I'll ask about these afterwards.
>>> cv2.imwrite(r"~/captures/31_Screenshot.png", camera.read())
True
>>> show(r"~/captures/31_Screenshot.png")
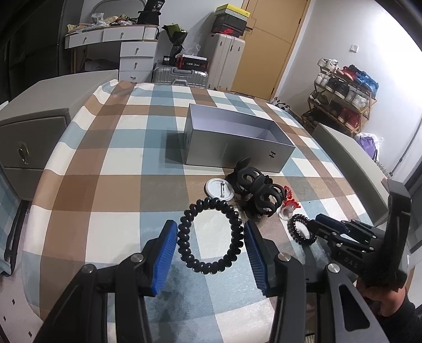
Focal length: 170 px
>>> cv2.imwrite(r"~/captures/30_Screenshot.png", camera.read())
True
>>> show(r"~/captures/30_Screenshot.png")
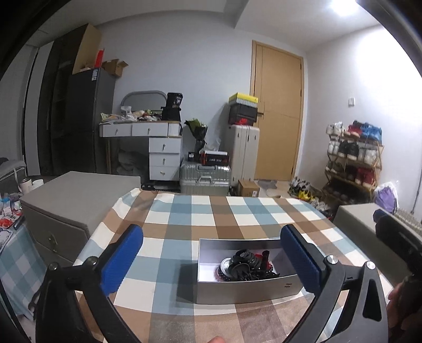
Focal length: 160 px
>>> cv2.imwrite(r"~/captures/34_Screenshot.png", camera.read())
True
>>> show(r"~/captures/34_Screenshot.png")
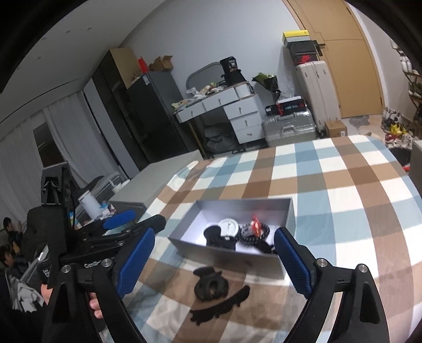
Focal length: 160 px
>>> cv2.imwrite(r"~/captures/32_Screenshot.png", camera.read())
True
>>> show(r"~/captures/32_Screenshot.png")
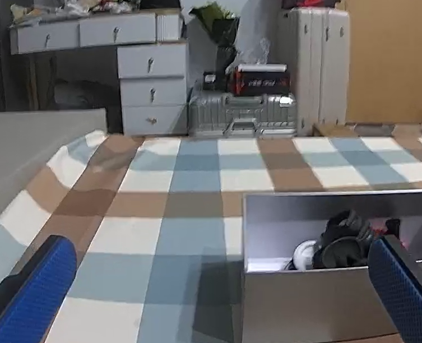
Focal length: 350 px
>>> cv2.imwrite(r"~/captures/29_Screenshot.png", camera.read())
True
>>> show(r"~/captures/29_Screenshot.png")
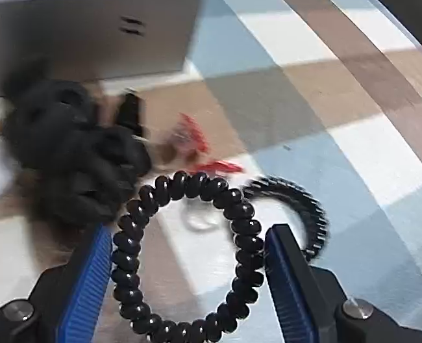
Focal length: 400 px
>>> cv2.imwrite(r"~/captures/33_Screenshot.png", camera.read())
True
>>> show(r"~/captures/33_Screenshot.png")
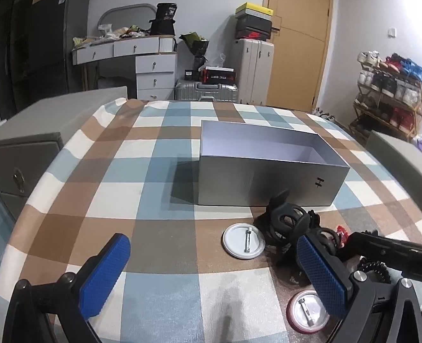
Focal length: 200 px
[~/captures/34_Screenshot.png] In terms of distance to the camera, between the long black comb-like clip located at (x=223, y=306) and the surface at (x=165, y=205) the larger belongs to the surface at (x=165, y=205).
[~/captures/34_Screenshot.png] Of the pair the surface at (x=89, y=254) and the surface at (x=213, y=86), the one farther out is the surface at (x=213, y=86).
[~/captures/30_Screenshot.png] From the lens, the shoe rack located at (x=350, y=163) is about 1192 mm away.
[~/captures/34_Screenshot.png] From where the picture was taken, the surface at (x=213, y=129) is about 2035 mm away.
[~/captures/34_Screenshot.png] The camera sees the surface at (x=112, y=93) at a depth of 2014 mm.
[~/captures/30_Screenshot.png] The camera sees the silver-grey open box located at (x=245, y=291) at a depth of 190 mm.
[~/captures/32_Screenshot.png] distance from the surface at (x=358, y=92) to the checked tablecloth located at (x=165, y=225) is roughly 2191 mm
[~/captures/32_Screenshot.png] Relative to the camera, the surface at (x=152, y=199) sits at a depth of 395 mm.
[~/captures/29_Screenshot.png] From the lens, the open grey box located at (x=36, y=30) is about 183 mm away.
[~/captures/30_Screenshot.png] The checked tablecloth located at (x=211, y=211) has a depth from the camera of 498 mm.
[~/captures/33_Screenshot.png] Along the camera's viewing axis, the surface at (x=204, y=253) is 169 mm out.
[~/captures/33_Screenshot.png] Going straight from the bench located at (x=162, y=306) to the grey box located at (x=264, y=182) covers 156 mm.
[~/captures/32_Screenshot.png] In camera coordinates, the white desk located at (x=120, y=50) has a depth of 1589 mm.
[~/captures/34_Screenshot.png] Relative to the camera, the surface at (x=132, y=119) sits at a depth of 2196 mm.
